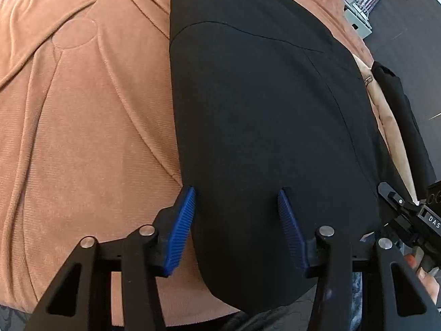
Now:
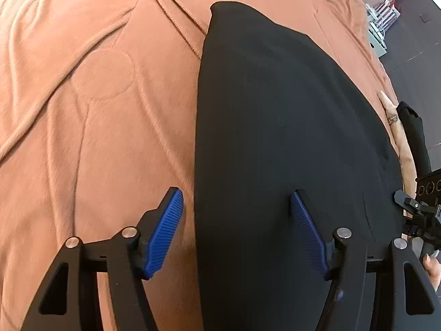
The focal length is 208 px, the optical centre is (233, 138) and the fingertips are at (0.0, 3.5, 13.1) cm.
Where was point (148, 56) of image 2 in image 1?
[108, 20]
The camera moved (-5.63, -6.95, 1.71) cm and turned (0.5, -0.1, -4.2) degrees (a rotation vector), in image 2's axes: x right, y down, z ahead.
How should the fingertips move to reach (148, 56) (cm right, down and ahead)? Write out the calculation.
Match in image 1: (108, 20)
Lens distortion: too large to triangulate
Estimated depth ≈ 15.5 cm
Right of the camera ≈ -7.2 cm
Down from the camera ≈ -6.9 cm
Offset = (right, down, depth) − fingertips = (-7.2, -6.9, 15.5) − (0.0, 3.5, 13.1) = (-7.2, -10.4, 2.4) cm
Would closing now pinch that exact spot? no
